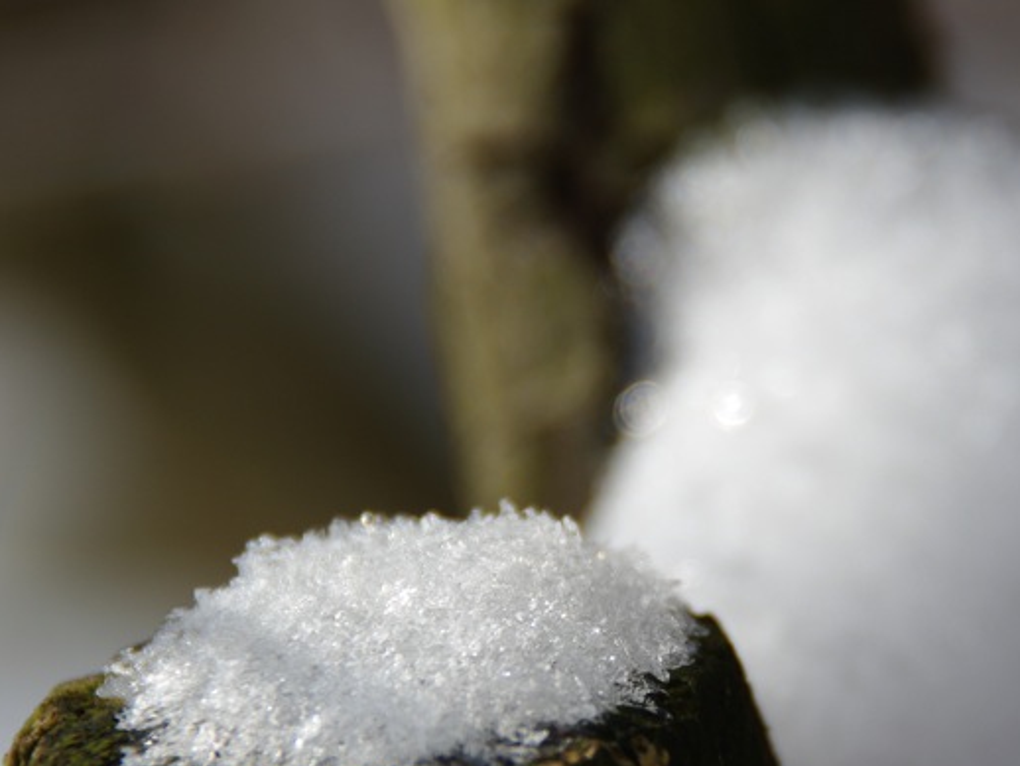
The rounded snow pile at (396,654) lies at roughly 0.136 m from the camera.
